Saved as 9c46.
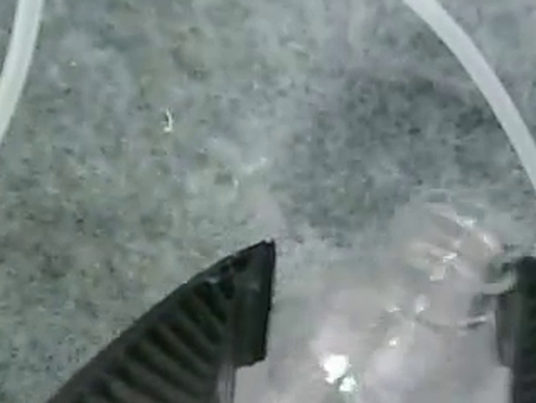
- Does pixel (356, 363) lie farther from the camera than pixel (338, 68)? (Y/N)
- Y
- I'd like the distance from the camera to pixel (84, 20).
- 12.7 centimetres from the camera.
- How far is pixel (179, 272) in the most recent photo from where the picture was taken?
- Around 14.3 centimetres.
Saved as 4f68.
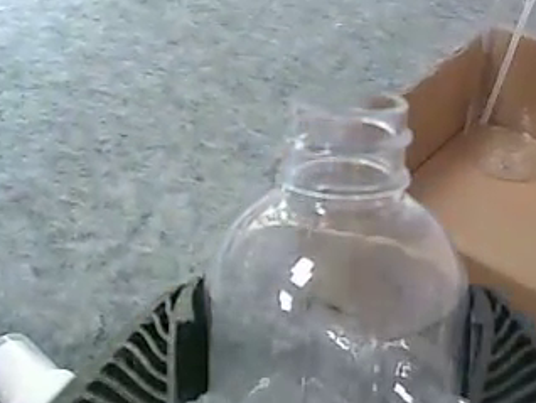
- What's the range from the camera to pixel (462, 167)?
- Roughly 34.4 centimetres from the viewpoint.
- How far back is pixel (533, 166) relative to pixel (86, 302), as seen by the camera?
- 5.7 centimetres behind.
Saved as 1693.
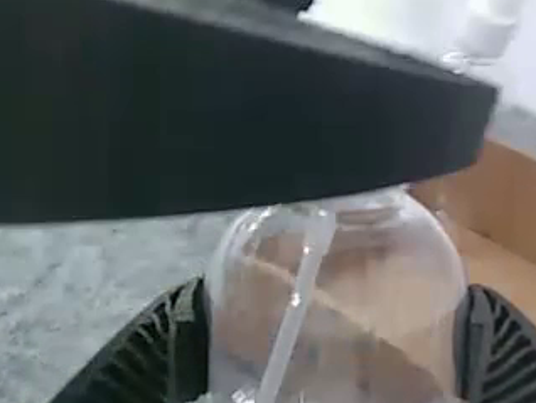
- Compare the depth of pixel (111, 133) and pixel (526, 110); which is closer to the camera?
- Pixel (111, 133), by the look of it.
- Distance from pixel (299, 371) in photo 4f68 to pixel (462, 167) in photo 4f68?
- Approximately 24.3 centimetres.
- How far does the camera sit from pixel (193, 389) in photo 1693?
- It's about 11.5 centimetres away.
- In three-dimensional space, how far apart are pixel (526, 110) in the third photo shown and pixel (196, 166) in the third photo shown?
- My estimate is 47.2 centimetres.
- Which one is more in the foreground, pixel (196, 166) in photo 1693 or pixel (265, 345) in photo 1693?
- Looks like pixel (196, 166) in photo 1693.
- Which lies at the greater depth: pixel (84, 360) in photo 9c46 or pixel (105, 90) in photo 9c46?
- Pixel (84, 360) in photo 9c46 is the more distant one.
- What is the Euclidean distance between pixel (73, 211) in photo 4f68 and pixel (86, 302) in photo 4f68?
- About 5.2 centimetres apart.
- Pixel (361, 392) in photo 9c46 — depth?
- I'd estimate 15.4 centimetres.
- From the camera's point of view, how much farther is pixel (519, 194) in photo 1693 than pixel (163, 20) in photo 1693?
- Close to 28.3 centimetres.
